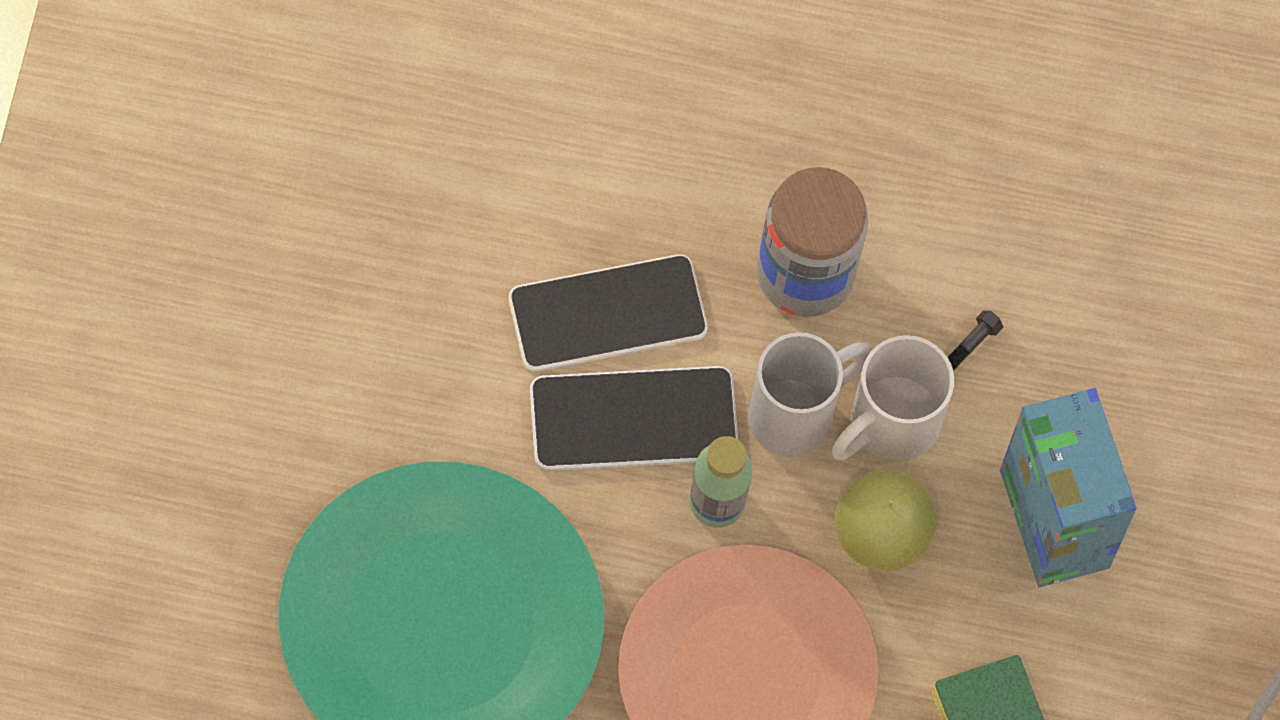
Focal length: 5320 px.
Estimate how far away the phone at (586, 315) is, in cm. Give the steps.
True size ≈ 14.9 cm
Edge pixels: (515, 330), (699, 294)
Size in the image = √((699 - 515)² + (330 - 294)²) = 187 px
Distance from the camera = focal length · true size / size in the image = 5320 · 14.9 / 187 = 423.9 cm
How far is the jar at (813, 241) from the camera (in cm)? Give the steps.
True size ≈ 7.8 cm
Edge pixels: (763, 229), (860, 253)
Size in the image = √((860 - 763)² + (253 - 229)²) = 100 px
Distance from the camera = focal length · true size / size in the image = 5320 · 7.8 / 100 = 415.0 cm
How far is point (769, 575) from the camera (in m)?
4.160
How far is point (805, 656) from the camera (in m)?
4.148
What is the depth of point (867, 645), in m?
4.139
